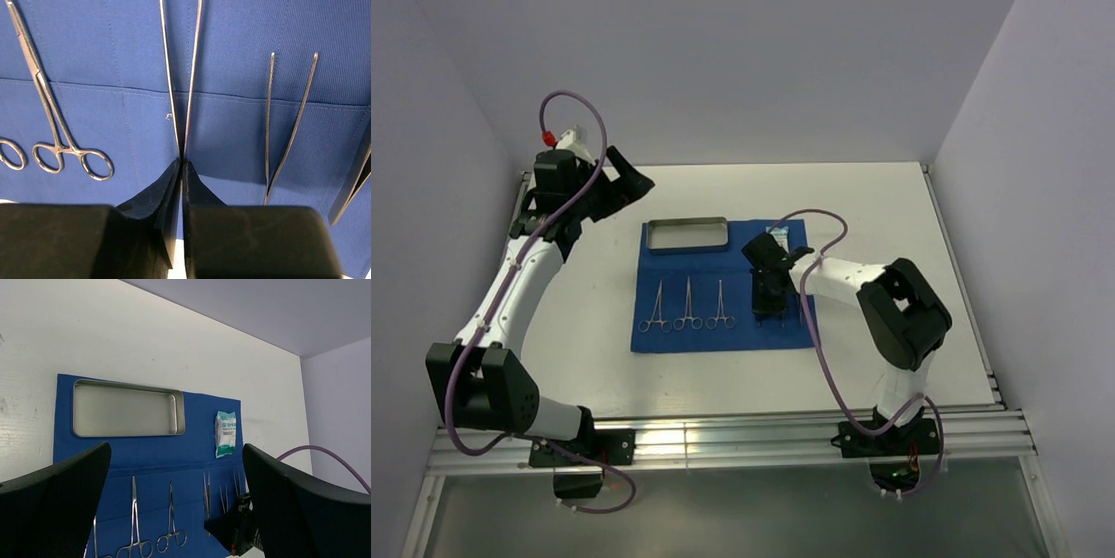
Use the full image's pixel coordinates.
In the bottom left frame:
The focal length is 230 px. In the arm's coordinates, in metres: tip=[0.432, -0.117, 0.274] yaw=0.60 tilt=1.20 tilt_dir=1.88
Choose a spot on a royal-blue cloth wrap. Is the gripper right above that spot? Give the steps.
Royal-blue cloth wrap: at (203, 424)
Going straight down, the gripper lands at: (82, 459)
Gap right in the picture ≈ 0.244 m
Gap up in the picture ≈ 0.087 m
Picture right, in the arm's axes = (cos(yaw), sin(yaw)) = (cos(0.60), sin(0.60)) = (0.825, 0.565)
Picture up, in the arm's axes = (-sin(yaw), cos(yaw)) = (-0.565, 0.825)
Move = gap right × picture right + gap up × picture up = 0.244 × (0.825, 0.565) + 0.087 × (-0.565, 0.825) = (0.152, 0.210) m
New position = tip + move = (0.432, -0.117) + (0.152, 0.210) = (0.584, 0.093) m
Distance to move = √(0.152² + 0.210²) = 0.259 m
Lined up (within 0.02 m)? 0.259 ≥ 0.02, so no
